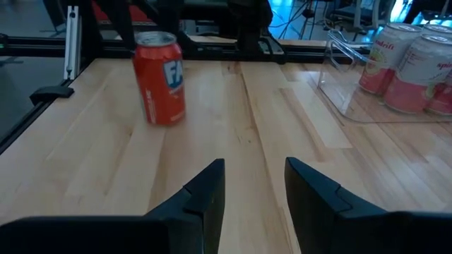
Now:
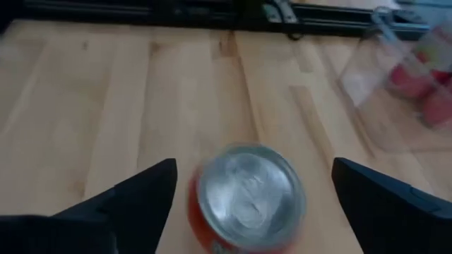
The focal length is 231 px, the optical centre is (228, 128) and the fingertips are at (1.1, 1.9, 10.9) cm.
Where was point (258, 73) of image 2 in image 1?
[256, 83]
